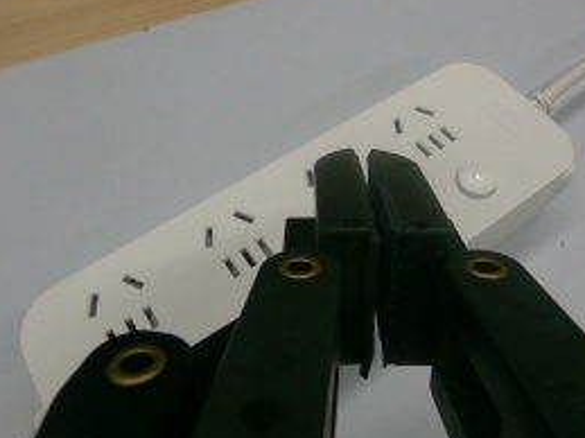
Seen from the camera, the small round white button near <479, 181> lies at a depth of 17 centimeters.
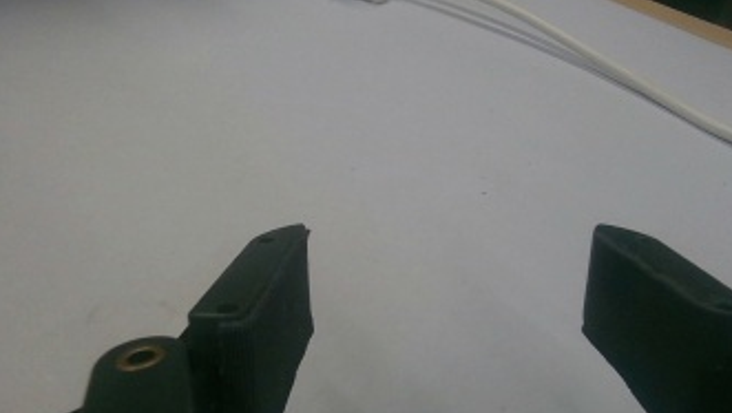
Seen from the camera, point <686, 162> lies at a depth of 25 centimeters.
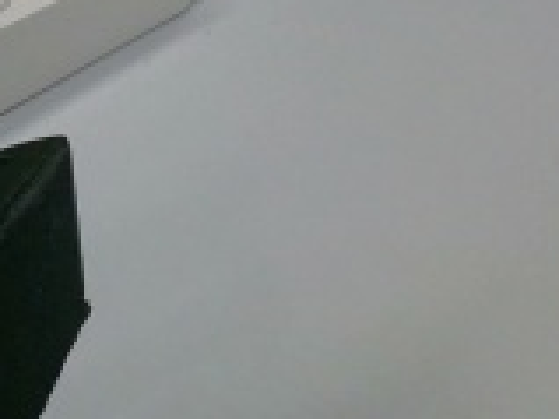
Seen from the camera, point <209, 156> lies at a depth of 26 centimeters.
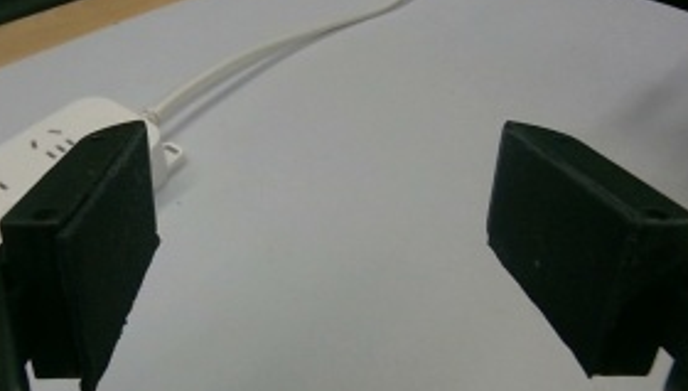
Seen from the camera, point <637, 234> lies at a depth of 8 centimeters.
